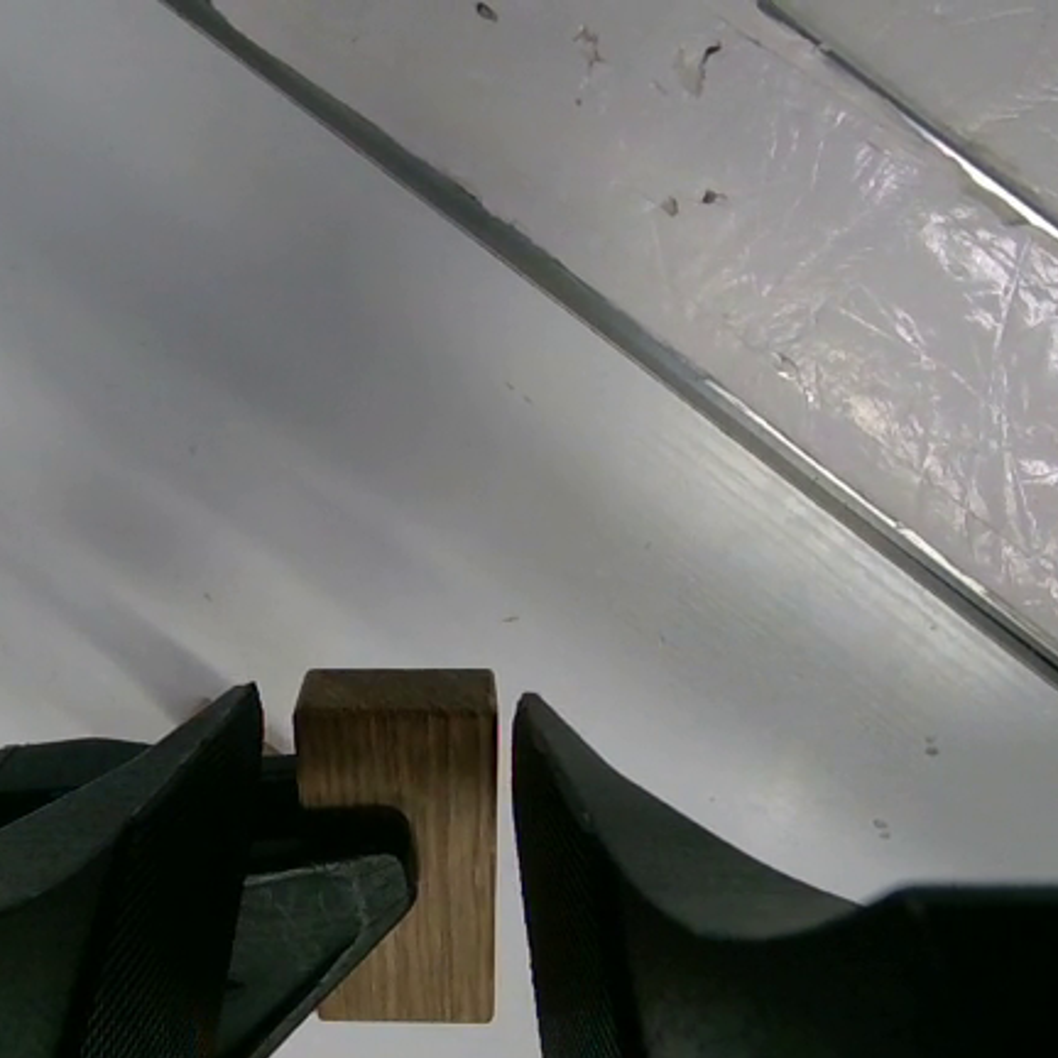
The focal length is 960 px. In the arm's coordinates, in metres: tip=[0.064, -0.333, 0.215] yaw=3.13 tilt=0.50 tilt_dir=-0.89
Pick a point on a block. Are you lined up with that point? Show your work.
Block: pixel (456, 846)
Where the gripper would land: (382, 707)
Offset right in the image ≈ 0.015 m
Offset up in the image ≈ -0.018 m
Image right, in the arm's axes = (cos(yaw), sin(yaw)) = (cos(3.13), sin(3.13)) = (-1.000, 0.012)
Image up, in the arm's axes = (-sin(yaw), cos(yaw)) = (-0.012, -1.000)
Move = offset right × image right + offset up × image up = 0.015 × (-1.000, 0.012) + (-0.018) × (-0.012, -1.000) = (-0.015, 0.018) m
New position = tip + move = (0.064, -0.333) + (-0.015, 0.018) = (0.049, -0.315) m
Length of the move = √((-0.015)² + 0.018²) = 0.023 m
Lined up (within 0.02 m)? 0.023 ≥ 0.02, so no
